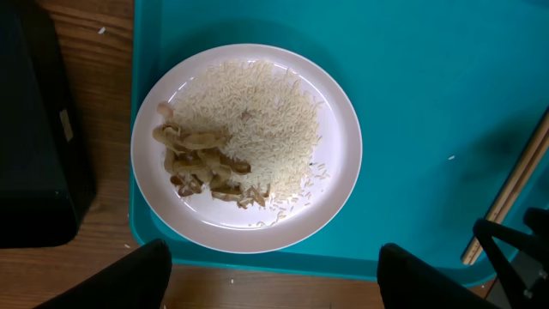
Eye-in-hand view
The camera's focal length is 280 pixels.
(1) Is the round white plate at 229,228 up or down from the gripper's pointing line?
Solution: It's down in the gripper's frame.
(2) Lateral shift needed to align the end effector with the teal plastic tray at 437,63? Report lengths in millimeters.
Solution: Something like 134 mm right.
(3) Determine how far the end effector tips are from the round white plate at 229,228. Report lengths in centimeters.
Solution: Distance is 18.2 cm.
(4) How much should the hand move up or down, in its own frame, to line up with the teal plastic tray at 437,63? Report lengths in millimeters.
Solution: The gripper should go 40 mm up.
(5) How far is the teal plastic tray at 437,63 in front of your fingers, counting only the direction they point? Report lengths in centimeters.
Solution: Still 16.6 cm.
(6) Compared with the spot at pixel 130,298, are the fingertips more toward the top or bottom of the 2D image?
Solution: The fingertips are closer to the top edge than the spot at pixel 130,298.
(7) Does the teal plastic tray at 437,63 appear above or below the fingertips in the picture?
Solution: The teal plastic tray at 437,63 appears above the fingertips in the picture.
